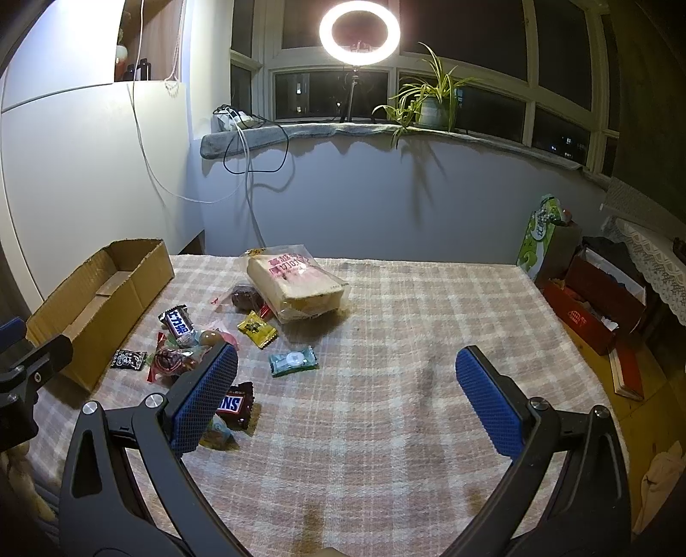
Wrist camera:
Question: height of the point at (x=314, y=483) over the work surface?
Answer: 0.0 centimetres

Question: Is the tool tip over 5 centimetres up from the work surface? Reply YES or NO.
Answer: YES

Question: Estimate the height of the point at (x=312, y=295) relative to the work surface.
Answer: 4.5 centimetres

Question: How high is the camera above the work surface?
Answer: 21.3 centimetres

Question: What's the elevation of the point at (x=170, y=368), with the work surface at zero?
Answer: 3.1 centimetres

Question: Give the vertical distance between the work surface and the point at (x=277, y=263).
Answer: 5.9 centimetres

